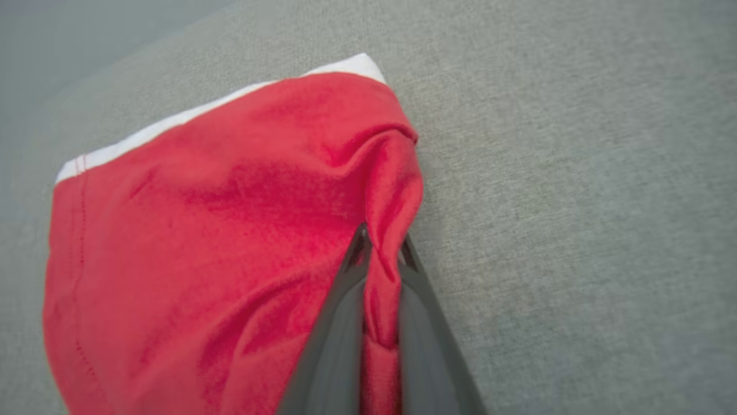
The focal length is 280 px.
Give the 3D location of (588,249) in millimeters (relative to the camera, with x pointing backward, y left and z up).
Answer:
(-105, -84, -17)

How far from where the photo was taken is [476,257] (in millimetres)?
114

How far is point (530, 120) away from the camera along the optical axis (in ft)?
0.425

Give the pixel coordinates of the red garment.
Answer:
(202, 230)

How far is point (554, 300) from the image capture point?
102 mm

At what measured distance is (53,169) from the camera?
21.8 centimetres

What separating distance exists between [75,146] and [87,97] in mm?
72

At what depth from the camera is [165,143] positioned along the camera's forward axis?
4.86 inches

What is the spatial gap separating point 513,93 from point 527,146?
0.100 feet

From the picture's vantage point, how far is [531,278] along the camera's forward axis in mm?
107

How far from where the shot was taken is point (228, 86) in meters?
0.194

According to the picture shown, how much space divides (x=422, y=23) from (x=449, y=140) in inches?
3.46

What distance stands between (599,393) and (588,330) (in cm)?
2.0

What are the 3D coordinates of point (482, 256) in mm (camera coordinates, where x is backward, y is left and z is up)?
(-113, -47, -20)

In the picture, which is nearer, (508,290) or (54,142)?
(508,290)

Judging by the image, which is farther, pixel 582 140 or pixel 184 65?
pixel 184 65

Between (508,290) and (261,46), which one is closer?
(508,290)

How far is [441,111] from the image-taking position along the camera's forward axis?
0.467ft
